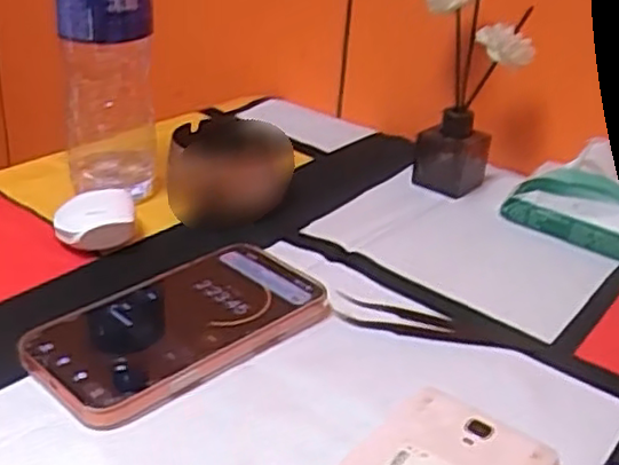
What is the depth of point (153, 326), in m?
0.424
